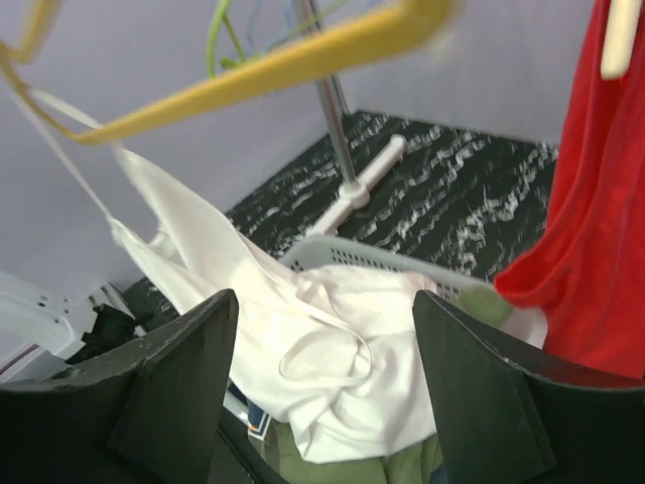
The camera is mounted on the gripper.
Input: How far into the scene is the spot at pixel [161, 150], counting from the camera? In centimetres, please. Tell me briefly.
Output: The spot at pixel [161, 150] sits 82.3cm from the camera.
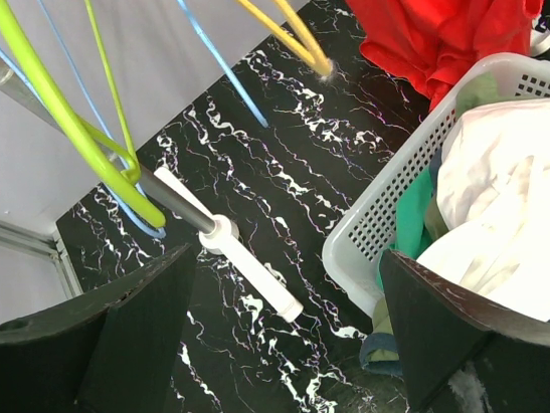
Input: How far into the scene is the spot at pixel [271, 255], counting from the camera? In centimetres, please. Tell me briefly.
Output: The spot at pixel [271, 255] sits 58.7cm from the camera.
